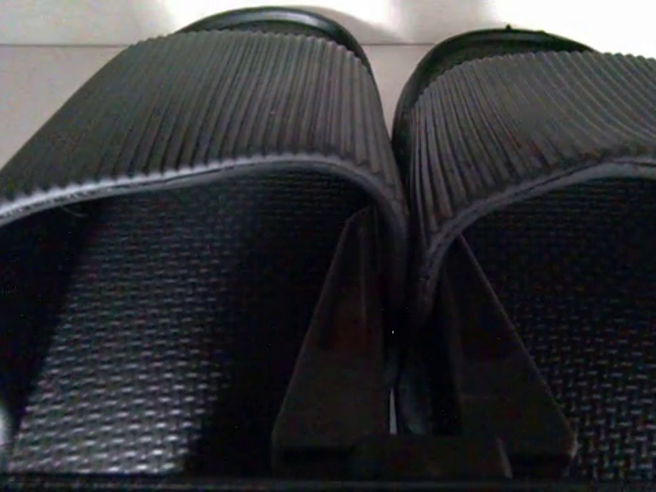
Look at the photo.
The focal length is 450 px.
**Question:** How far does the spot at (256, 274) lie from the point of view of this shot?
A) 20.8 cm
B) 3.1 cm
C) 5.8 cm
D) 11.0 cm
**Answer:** D) 11.0 cm

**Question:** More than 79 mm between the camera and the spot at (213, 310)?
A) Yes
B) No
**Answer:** A) Yes

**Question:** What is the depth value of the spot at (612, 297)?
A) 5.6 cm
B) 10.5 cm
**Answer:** B) 10.5 cm

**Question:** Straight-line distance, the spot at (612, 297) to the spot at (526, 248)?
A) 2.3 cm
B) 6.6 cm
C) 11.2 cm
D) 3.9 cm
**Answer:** A) 2.3 cm

